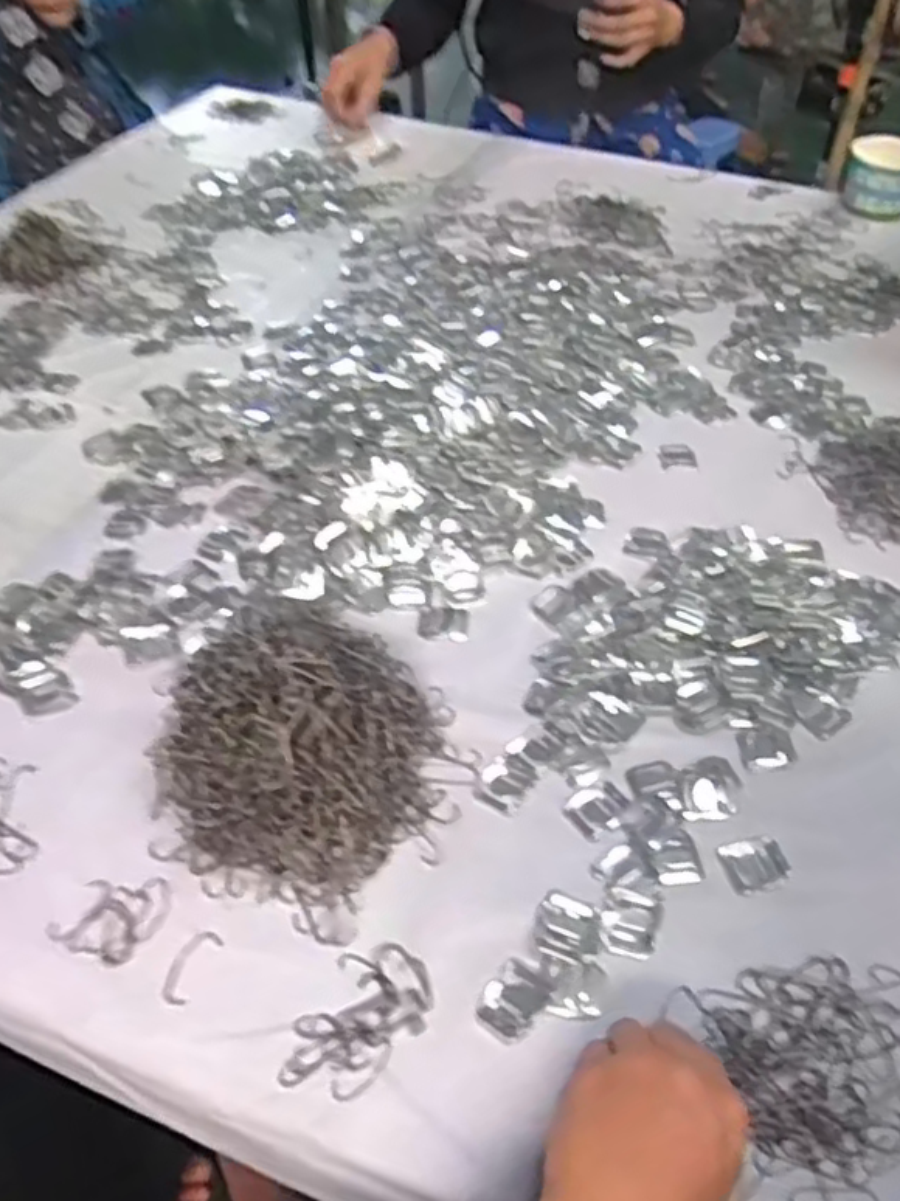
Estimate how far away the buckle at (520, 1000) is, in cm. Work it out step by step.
Endpoints: (540, 964), (489, 1031)
Real size ≈ 4.4 cm
Apparent size = √((540 − 489)² + (1031 − 964)²) = 84 px
Focal length ≈ 940 px
Distance = focal length × real size ÷ apparent size = 940 × 4.4 ÷ 84 = 49.2 cm
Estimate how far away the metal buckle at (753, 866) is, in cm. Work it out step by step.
Endpoints: (724, 873), (784, 854)
Real size ≈ 3.7 cm
Apparent size = √((784 − 724)² + (873 − 854)²) = 63 px
Distance = focal length × real size ÷ apparent size = 940 × 3.7 ÷ 63 = 55.2 cm
